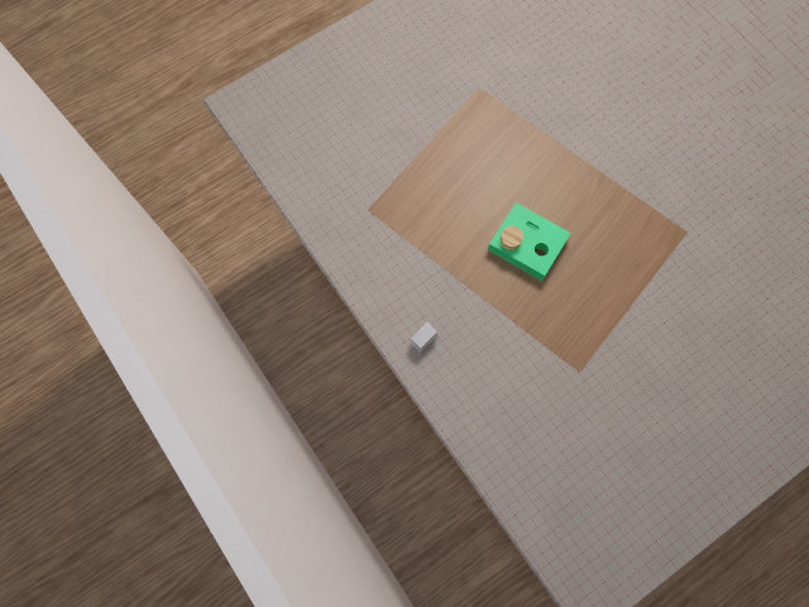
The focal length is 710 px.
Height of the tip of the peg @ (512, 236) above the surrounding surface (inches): 0.6in
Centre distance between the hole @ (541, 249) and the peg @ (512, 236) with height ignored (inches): 2.0in
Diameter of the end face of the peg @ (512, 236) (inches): 1.4in
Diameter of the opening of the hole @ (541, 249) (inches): 0.9in
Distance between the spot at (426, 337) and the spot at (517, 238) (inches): 8.6in
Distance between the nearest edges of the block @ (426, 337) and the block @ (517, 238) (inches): 6.6in
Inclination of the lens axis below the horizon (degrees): 73 deg
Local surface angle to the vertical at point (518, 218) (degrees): 89 deg
